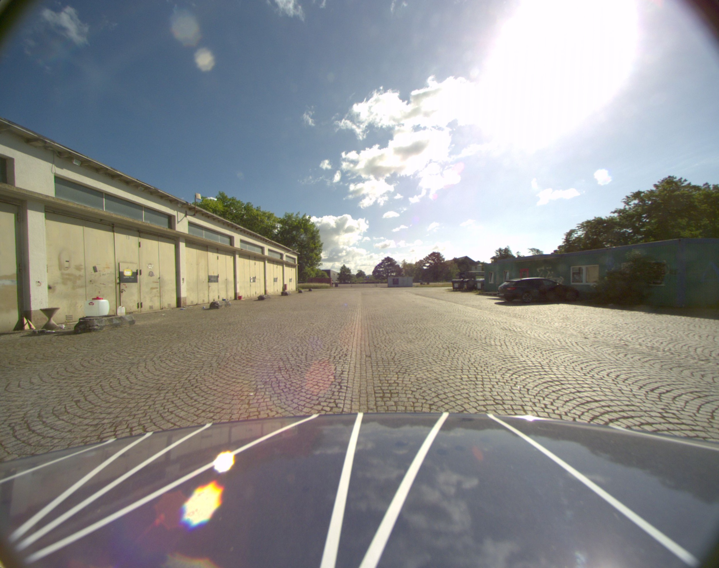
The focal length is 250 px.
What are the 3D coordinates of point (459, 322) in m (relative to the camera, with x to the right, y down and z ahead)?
(3.67, 1.33, 9.37)

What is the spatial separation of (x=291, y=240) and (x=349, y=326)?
31462mm

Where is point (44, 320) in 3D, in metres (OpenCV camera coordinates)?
(-9.52, 1.00, 7.59)

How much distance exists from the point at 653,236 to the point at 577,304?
114 ft

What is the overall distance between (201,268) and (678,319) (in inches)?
872

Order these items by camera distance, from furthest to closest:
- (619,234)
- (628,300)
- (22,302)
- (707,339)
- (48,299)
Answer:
(619,234), (628,300), (48,299), (22,302), (707,339)

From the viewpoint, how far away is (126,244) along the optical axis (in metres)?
10.4

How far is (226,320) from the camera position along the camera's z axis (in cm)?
1007

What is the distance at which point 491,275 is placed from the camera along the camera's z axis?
25992mm

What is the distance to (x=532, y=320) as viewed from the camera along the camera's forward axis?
9906 mm

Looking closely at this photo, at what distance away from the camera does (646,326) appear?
811 cm

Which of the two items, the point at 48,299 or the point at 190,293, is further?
the point at 190,293

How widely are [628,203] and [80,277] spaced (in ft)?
173

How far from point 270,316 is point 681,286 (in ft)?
58.6

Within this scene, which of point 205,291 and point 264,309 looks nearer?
point 264,309

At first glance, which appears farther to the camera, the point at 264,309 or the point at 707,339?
the point at 264,309

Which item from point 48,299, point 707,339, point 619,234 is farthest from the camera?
point 619,234

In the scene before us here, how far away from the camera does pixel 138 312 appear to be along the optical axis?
10909 mm

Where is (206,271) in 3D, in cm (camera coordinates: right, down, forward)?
(-962, -93, 1573)

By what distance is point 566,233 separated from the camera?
39.1m

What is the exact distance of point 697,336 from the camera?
684 centimetres

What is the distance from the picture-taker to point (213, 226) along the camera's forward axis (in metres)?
16.2

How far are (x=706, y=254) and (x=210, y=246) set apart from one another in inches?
980
